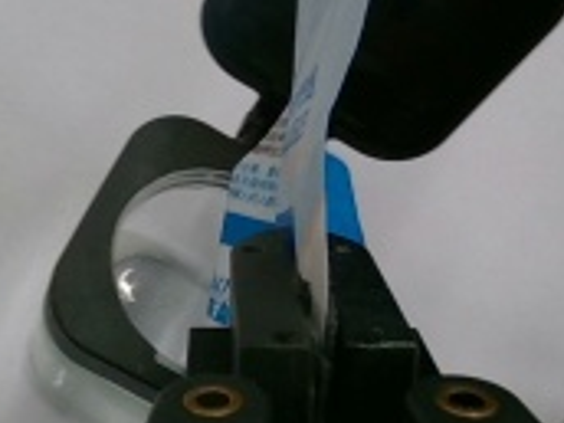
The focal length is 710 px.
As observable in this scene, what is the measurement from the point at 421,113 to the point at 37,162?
14.5cm

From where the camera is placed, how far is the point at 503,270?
0.331m

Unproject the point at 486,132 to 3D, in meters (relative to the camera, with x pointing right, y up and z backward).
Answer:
(0.099, 0.037, -0.363)

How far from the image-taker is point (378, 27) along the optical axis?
181mm

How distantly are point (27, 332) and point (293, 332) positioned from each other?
176 mm

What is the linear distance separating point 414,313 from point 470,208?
65 mm

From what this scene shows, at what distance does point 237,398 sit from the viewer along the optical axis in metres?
0.074

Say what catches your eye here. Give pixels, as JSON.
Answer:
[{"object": "clear jar", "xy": [145, 270]}]

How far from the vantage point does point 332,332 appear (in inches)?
3.44

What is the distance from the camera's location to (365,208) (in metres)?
0.314

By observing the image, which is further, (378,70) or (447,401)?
(378,70)

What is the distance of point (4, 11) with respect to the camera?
283 mm

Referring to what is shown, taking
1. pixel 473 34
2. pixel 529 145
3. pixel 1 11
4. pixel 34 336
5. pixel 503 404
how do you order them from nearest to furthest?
pixel 503 404 → pixel 473 34 → pixel 34 336 → pixel 1 11 → pixel 529 145

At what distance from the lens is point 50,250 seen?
250 millimetres

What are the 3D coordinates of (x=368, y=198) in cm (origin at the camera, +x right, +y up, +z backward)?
(3.7, 0.5, -31.7)

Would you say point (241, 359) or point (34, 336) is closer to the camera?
point (241, 359)

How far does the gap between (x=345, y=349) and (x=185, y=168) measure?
11.8 cm

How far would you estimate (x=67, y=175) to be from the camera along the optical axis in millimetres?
265
